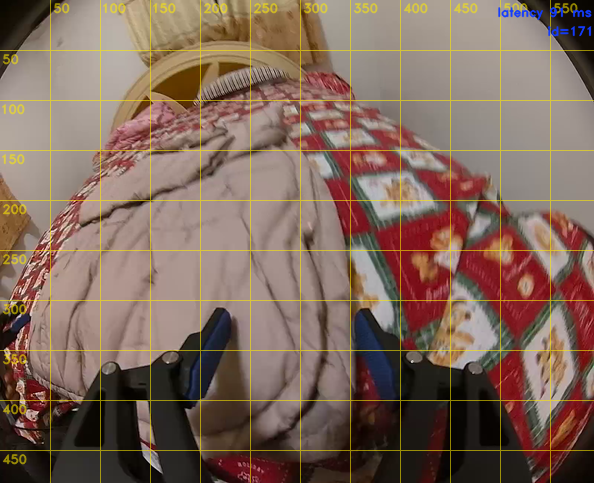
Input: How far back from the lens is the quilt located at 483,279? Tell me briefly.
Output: Depth: 4.8 inches.
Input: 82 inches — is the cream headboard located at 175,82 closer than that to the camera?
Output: Yes
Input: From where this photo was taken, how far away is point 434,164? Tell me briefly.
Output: 9.7 inches or so.
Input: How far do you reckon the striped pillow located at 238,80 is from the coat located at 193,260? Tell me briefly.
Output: approx 56.5 inches
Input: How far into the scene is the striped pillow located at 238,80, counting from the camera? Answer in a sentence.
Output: That's 42.5 inches.
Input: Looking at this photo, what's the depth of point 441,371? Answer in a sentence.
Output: Its depth is about 2.5 inches.
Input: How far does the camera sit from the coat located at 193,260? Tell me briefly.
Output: Approximately 6.4 inches.
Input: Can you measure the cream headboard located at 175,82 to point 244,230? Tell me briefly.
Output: ~73.1 inches
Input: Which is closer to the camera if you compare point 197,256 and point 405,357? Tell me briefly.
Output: point 405,357
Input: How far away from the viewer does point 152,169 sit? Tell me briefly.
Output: Close to 12.4 inches.
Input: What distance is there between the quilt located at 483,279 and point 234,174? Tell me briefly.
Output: Roughly 10.5 inches in a straight line.
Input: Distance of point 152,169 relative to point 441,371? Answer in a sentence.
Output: That's roughly 16.8 inches.
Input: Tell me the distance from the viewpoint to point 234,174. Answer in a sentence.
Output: It's roughly 9.7 inches from the lens.
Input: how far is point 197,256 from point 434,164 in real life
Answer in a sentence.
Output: That's roughly 12.0 inches.
